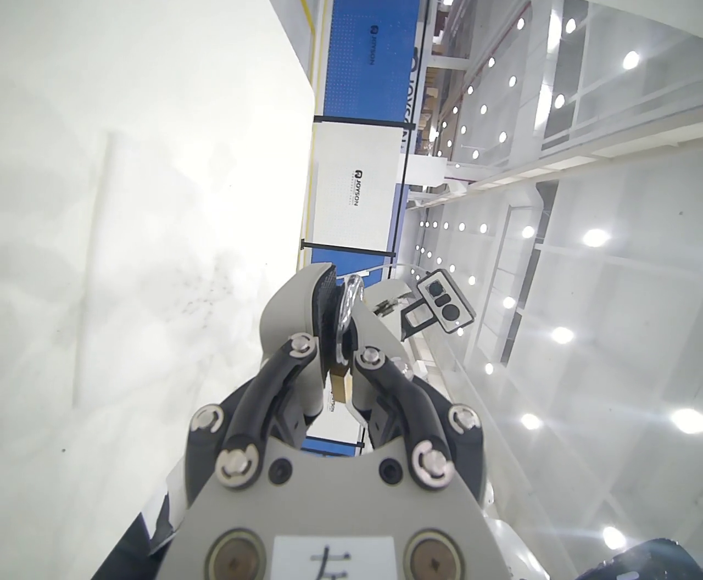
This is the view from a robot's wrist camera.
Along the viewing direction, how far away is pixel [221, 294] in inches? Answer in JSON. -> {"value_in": 14.1}
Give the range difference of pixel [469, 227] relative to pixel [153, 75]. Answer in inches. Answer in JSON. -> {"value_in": 367.0}
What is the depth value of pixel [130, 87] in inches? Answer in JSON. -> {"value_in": 6.9}
